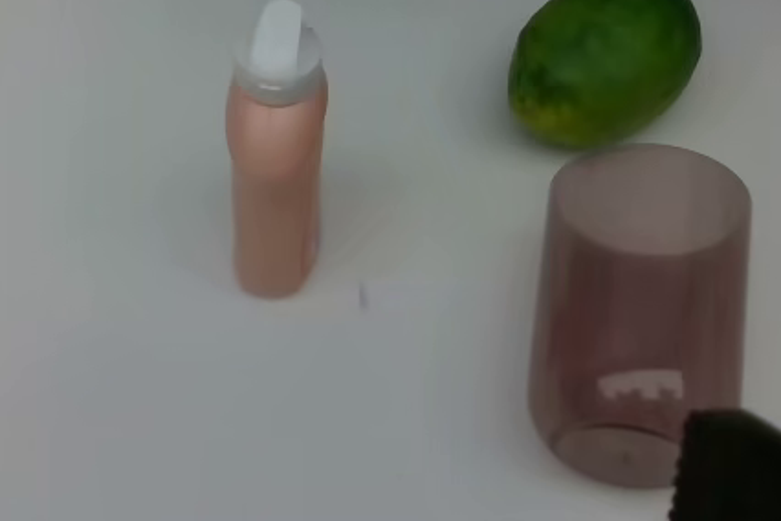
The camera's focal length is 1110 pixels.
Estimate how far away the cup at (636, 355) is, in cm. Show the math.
Actual size ≈ 10.8 cm
Endpoints: (630, 487), (648, 146)
Size in the image = √((648 − 630)² + (487 − 146)²) = 341 px
Depth = focal length × actual size ÷ size in the image = 1110 × 10.8 ÷ 341 = 35.2 cm
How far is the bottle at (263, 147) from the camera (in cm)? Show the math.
Actual size ≈ 2.9 cm
Endpoints: (230, 146), (321, 151)
Size in the image = √((321 − 230)² + (151 − 146)²) = 91 px
Depth = focal length × actual size ÷ size in the image = 1110 × 2.9 ÷ 91 = 35.4 cm
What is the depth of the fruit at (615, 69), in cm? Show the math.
Actual size ≈ 5.9 cm
Endpoints: (549, 3), (659, 113)
Size in the image = √((659 − 549)² + (113 − 3)²) = 156 px
Depth = focal length × actual size ÷ size in the image = 1110 × 5.9 ÷ 156 = 42.0 cm
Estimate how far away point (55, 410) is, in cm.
38.6
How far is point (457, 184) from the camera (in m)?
0.441
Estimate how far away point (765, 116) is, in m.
0.457
